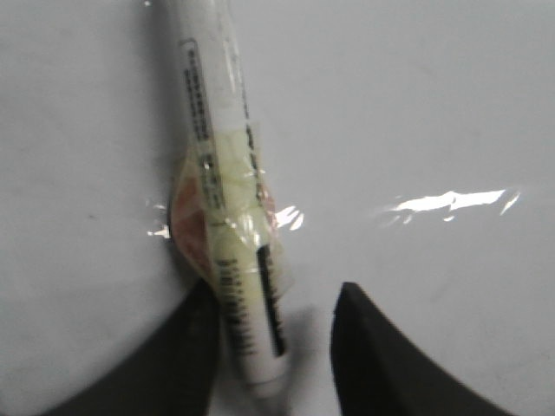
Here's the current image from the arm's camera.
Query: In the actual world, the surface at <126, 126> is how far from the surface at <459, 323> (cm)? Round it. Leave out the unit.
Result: 13
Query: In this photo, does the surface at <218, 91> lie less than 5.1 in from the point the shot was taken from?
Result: Yep.
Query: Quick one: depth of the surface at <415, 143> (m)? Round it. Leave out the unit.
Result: 0.15
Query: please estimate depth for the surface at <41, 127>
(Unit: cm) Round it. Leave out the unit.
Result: 11
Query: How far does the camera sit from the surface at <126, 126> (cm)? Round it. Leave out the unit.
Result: 12
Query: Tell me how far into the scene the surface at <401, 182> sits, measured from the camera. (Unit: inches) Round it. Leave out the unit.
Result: 6
